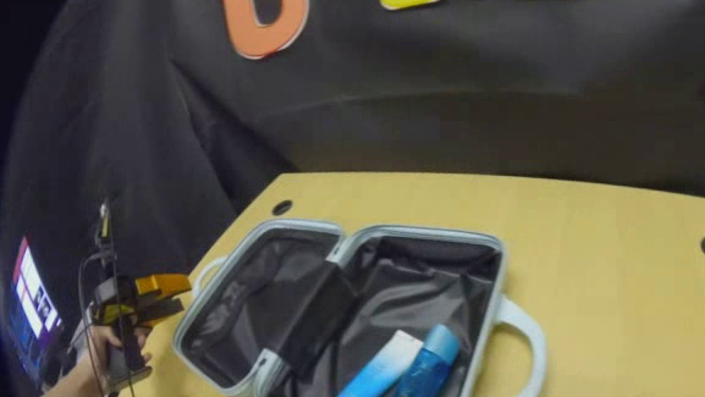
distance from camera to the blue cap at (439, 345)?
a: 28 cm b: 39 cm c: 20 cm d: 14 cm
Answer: b: 39 cm
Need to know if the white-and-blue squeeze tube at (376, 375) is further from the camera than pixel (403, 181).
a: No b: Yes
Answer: a: No
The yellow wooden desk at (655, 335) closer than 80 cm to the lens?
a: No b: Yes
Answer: b: Yes
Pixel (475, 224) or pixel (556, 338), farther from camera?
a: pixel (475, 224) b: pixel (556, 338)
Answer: a: pixel (475, 224)
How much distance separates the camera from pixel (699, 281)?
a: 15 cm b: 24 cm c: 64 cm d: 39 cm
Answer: d: 39 cm
